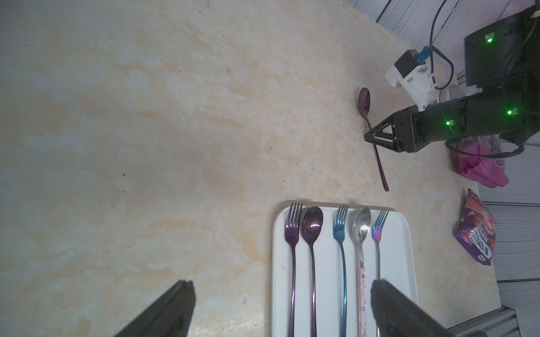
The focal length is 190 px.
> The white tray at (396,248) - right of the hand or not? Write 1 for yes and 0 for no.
1
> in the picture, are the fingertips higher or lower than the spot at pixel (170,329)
Higher.
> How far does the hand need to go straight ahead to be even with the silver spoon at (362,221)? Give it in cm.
18.9 cm.
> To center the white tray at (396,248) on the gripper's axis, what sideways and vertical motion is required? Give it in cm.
Right 24.1 cm; down 20.1 cm.
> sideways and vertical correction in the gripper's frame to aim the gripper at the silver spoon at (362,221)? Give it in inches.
Right 6.0 in; down 5.0 in.
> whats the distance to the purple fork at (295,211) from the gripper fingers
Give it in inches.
7.4 in.
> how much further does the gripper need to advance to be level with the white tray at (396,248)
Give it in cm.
20.2 cm.
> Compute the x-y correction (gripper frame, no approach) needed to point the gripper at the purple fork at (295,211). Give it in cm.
Right 3.4 cm; down 8.6 cm.
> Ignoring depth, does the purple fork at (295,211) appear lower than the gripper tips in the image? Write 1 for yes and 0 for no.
0.
